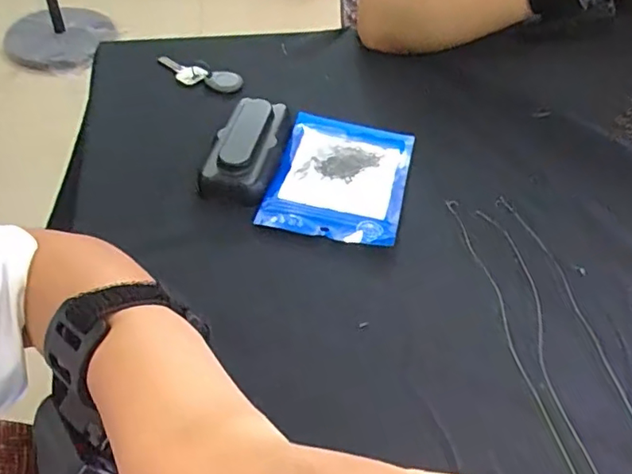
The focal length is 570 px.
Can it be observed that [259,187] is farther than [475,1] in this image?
No

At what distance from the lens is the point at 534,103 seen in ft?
1.591

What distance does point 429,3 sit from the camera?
0.548 m

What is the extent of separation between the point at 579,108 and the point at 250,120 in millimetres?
276

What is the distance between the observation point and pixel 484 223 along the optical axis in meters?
0.425

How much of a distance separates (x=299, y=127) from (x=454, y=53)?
6.42 inches

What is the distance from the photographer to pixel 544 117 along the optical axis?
0.482 meters

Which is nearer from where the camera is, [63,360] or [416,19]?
[63,360]

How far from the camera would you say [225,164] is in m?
0.419

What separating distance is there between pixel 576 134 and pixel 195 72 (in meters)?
0.339

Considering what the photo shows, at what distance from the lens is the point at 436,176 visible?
0.449 m

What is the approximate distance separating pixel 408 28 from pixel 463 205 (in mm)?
234

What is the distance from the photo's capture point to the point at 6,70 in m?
1.938

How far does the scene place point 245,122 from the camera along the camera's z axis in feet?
1.484

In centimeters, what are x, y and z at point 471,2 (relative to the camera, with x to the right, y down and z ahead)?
(14.9, -22.5, 56.0)

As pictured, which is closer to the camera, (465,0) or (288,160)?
(288,160)

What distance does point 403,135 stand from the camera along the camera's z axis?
1.572 feet

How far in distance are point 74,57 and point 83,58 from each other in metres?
0.042

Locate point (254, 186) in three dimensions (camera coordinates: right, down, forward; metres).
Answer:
(-0.045, -0.037, 0.421)

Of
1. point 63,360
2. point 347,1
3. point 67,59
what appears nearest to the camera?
point 63,360

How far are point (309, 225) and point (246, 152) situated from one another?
2.99 inches

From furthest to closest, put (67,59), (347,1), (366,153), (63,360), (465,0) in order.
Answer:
(67,59) → (347,1) → (465,0) → (366,153) → (63,360)

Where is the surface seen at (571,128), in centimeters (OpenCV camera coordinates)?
(21.0, -8.9, 48.3)
